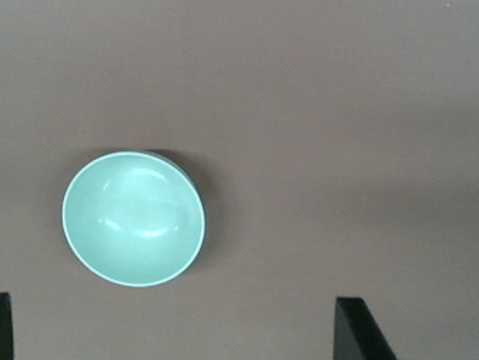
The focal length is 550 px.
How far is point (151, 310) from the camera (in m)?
0.594
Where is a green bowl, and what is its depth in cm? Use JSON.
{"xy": [133, 213], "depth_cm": 56.4}
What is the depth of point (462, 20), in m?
0.502
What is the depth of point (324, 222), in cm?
55.5
